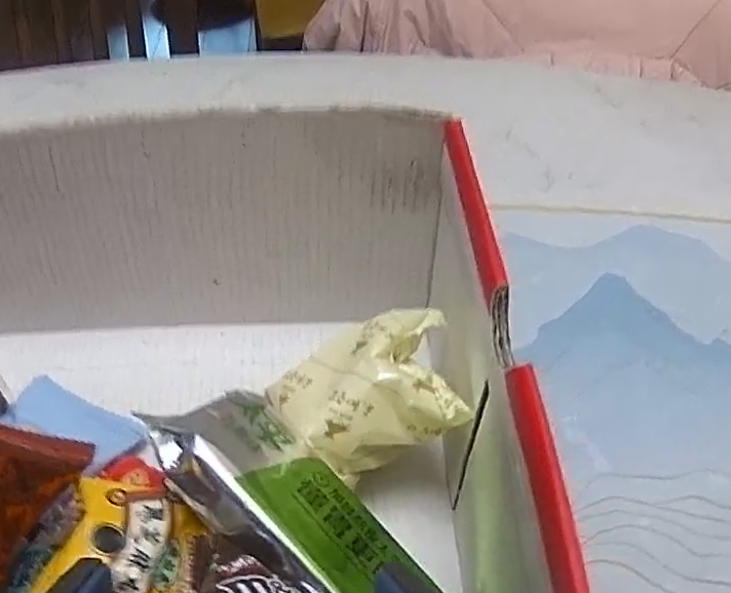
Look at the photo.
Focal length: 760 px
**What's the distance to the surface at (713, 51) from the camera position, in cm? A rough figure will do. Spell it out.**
sixty centimetres

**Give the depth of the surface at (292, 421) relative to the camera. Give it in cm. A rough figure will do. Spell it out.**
twenty-five centimetres

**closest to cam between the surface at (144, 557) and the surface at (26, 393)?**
the surface at (144, 557)

